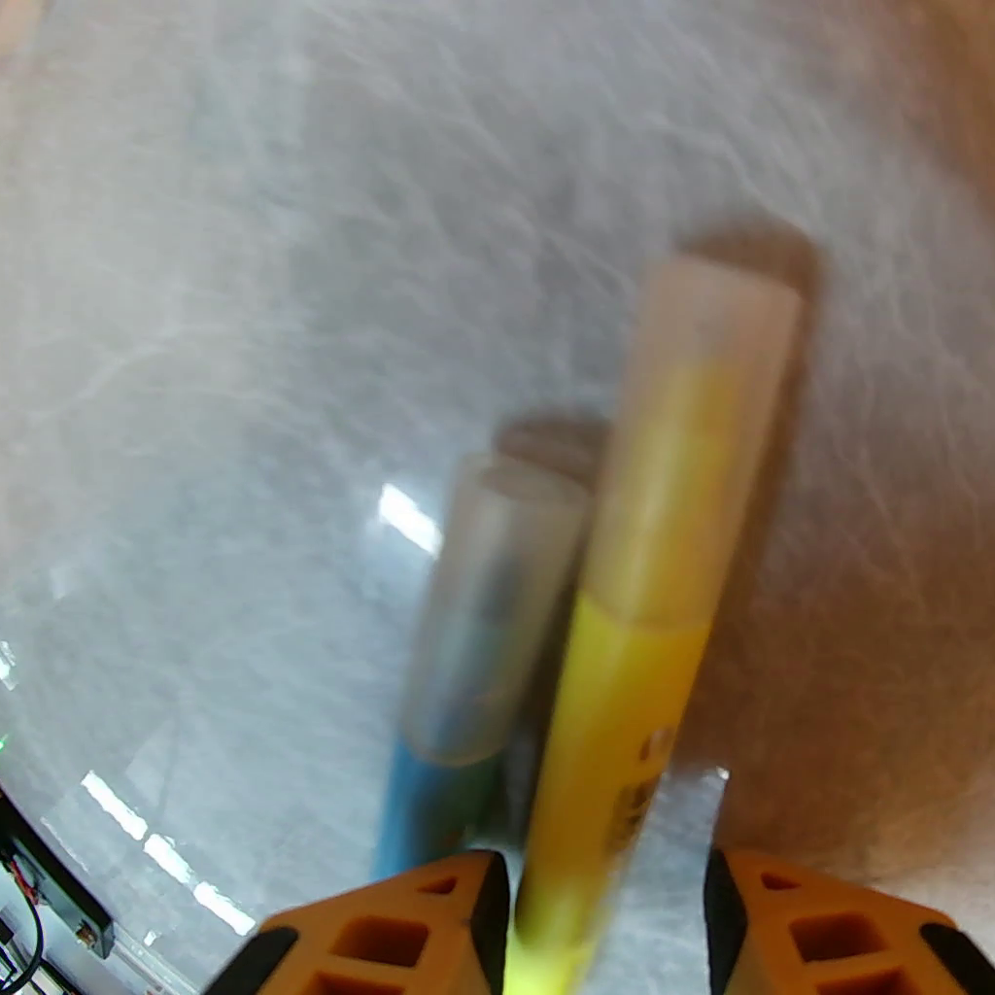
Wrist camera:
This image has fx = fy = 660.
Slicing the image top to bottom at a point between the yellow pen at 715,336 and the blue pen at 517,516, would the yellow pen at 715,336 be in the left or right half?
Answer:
Right
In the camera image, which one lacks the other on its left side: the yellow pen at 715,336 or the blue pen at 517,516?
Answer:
The blue pen
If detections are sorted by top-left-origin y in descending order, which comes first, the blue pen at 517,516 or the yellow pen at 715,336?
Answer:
The blue pen
